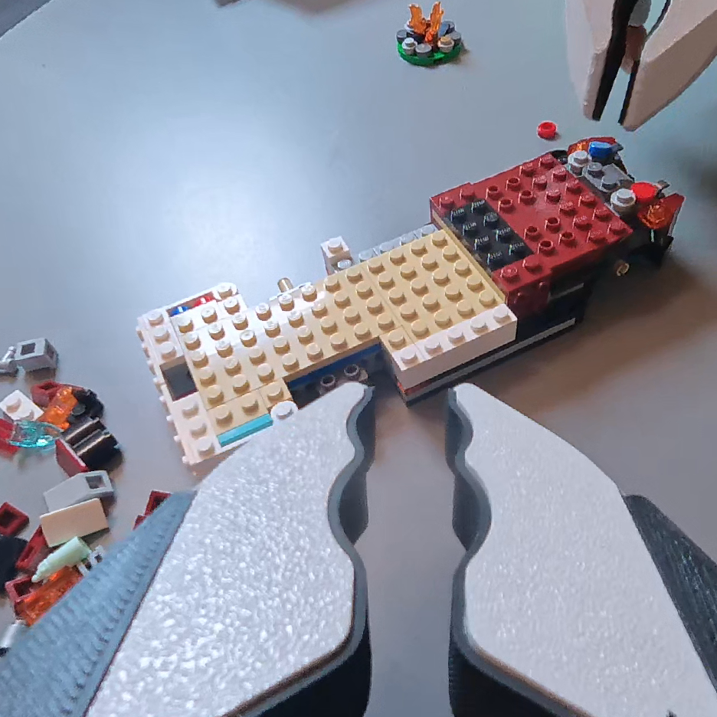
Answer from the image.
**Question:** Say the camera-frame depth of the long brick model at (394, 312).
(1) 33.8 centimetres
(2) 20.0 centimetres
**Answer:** 2

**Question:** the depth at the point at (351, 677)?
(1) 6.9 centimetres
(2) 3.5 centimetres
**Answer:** 1

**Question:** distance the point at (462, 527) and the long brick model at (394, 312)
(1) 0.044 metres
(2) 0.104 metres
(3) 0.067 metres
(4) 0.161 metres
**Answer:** 2

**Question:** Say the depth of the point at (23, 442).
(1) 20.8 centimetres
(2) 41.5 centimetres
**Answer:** 1

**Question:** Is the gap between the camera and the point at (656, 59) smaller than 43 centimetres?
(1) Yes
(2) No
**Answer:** 1

